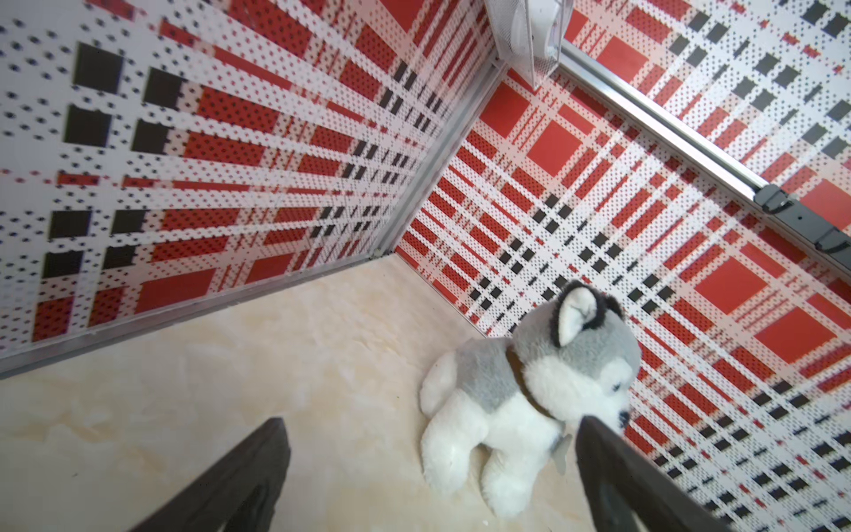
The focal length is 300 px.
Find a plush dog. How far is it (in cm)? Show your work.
Pixel: (509, 394)
Opposite edges: (423, 466), (637, 345)
Size in pixels = √((637 - 423)² + (466 - 345)²) = 246 px
Physical size ≈ 22.3 cm
Depth = focal length · physical size / size in pixels = 300 · 22.3 / 246 = 27.2 cm
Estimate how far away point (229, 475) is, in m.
0.070
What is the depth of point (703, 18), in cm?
44.4
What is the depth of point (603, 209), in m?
0.538
